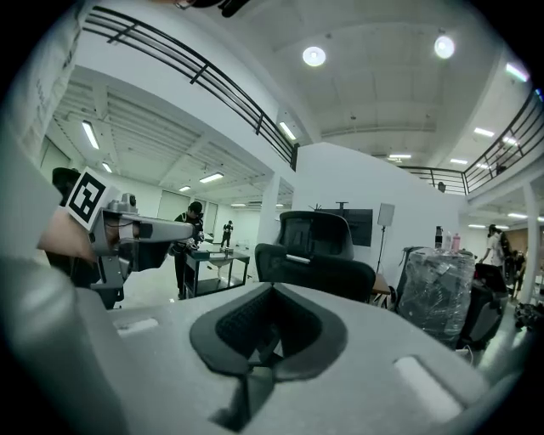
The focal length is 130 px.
desk position in the image	(x=209, y=254)
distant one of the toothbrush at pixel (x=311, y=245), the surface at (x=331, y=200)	Not found
